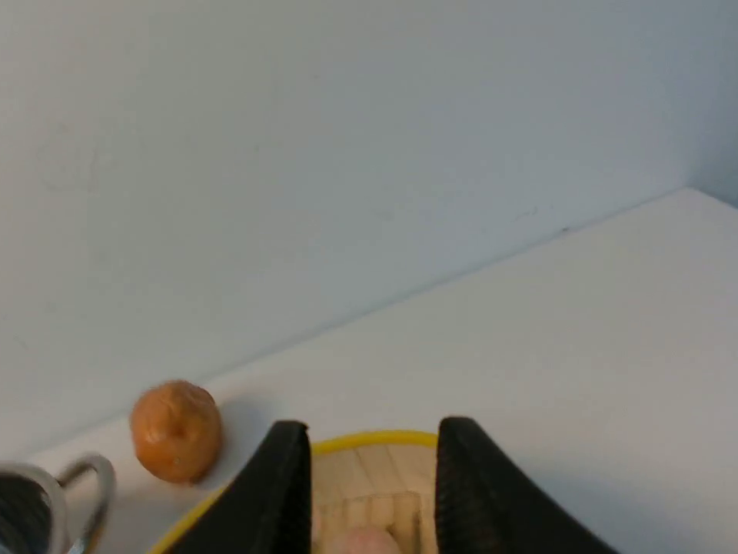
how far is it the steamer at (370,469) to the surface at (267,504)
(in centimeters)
29.9 centimeters.
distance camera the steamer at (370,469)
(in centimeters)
37.8 centimeters.
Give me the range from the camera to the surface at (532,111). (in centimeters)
50.7 centimeters.
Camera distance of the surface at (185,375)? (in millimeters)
573 millimeters.
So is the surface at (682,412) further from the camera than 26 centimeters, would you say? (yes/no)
Yes.
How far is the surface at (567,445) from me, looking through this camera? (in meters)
0.364 meters.
